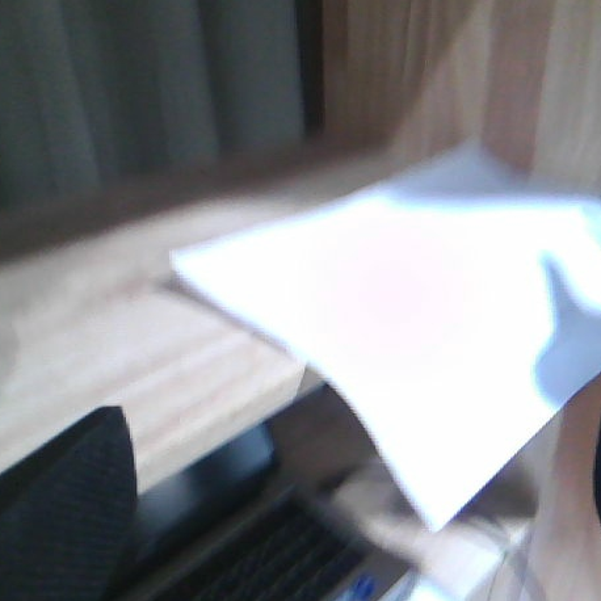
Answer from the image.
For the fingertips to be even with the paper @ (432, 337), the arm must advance 221 mm.
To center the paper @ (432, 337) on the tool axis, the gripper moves 43 mm right and 88 mm down.
